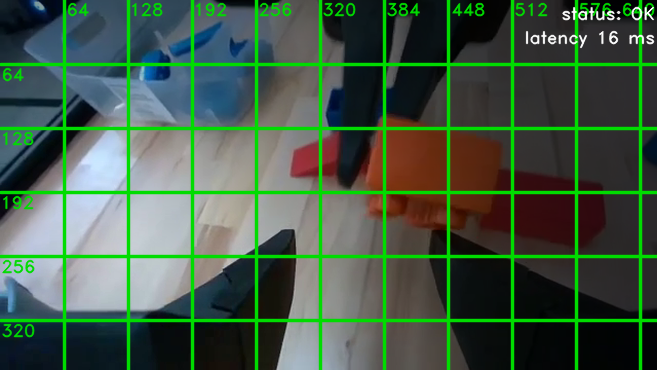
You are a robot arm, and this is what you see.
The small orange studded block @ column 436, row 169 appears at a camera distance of eighty-four millimetres.
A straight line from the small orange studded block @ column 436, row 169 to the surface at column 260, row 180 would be two hundred six millimetres long.
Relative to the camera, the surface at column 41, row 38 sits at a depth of three hundred four millimetres.
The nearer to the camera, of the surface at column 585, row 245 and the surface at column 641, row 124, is the surface at column 585, row 245.
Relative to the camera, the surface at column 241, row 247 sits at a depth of two hundred thirty-eight millimetres.
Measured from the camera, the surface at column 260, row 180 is two hundred seventy-one millimetres away.
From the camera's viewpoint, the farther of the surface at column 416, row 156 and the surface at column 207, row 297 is the surface at column 416, row 156.
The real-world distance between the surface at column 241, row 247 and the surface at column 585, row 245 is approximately two hundred twenty-three millimetres.
